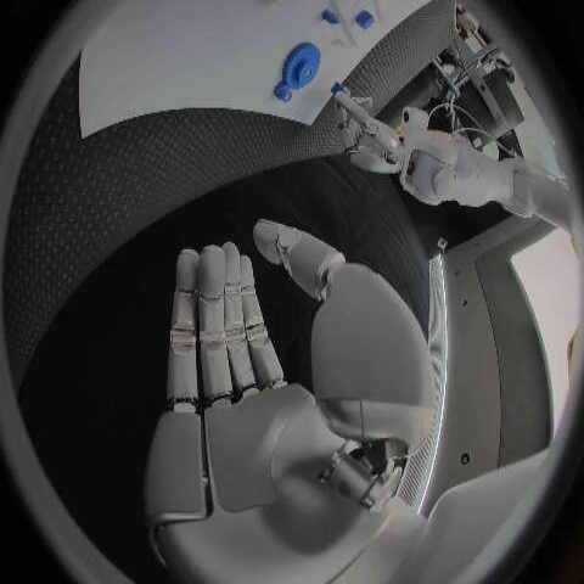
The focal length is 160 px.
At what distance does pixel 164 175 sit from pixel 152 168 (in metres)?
0.02

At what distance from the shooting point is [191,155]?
16.4 cm

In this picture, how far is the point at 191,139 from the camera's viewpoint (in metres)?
0.14

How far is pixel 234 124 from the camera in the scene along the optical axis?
0.17m

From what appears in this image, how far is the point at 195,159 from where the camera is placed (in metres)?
0.17

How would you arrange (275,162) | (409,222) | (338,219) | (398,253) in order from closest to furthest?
(275,162), (338,219), (398,253), (409,222)

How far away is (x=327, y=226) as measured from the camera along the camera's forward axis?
103.7 cm

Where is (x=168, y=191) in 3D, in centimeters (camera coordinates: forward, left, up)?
(17.7, 16.6, 11.1)

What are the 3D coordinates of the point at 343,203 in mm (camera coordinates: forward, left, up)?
(1194, -446, 557)

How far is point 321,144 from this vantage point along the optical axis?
16.81 inches

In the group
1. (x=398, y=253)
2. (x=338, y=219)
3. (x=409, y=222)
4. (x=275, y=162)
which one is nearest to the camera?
(x=275, y=162)

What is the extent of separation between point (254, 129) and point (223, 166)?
0.231 ft

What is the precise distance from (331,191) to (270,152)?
100.1 cm

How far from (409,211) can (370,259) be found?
1.74 m

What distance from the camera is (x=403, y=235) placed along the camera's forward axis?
1.76 metres

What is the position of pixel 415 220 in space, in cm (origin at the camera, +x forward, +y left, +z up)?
(216.0, -213.6, 94.3)

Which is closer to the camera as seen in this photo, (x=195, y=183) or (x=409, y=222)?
(x=195, y=183)

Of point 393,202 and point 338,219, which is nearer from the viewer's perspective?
point 338,219

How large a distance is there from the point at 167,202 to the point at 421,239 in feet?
10.75

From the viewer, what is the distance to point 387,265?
1.39 m

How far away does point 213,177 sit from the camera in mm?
233

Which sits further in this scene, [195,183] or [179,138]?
[195,183]

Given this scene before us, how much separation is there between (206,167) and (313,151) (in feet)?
1.20
